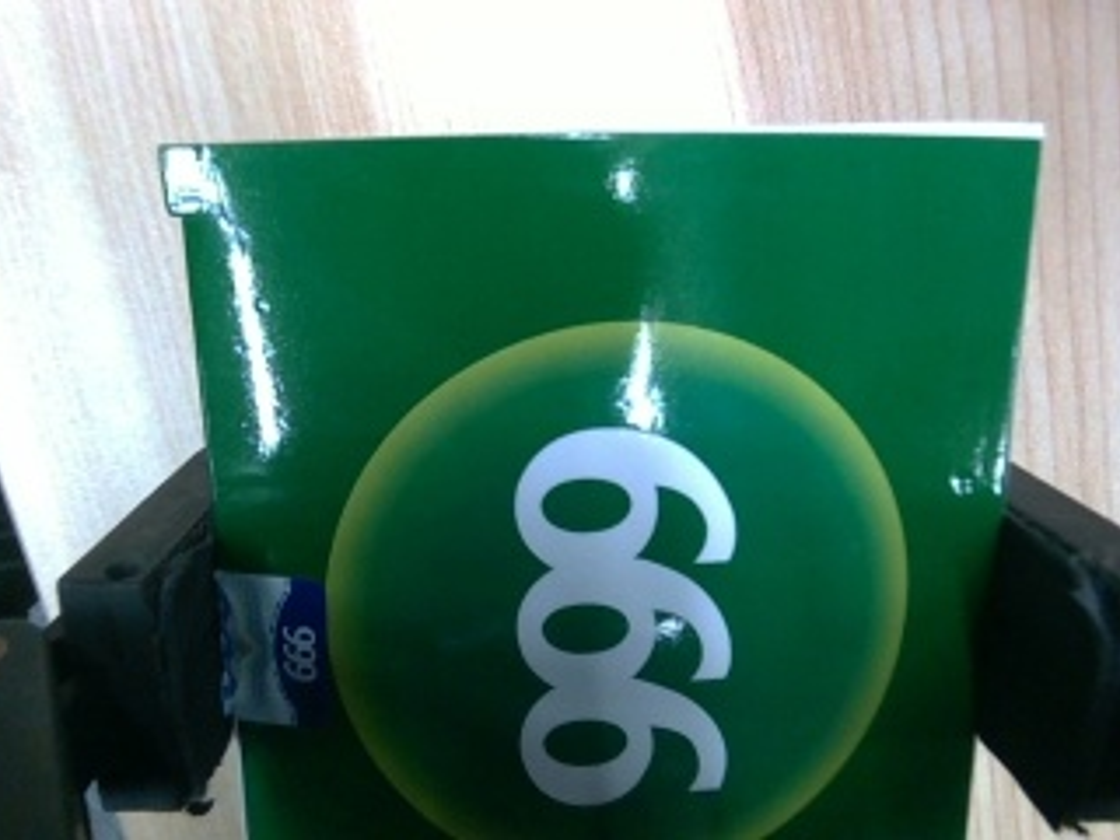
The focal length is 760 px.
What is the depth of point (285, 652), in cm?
7.6
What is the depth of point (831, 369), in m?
0.069
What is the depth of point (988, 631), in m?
0.076
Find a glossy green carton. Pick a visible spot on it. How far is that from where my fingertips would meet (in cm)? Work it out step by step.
Where the fingertips would meet: at (580, 463), depth ~ 11.2 cm
Glossy green carton: at (621, 351), depth ~ 6.8 cm
Ahead = object depth - fingertip depth = 6.8 - 11.2 = -4.4 cm
Right of the fingertips ~ 0.0 cm
Down from the fingertips ~ -1.3 cm
Total distance = sqrt(ahead**2 + right**2 + down**2) = sqrt((-4.4)**2 + 0.0**2 + (-1.3)**2) = 4.6 cm
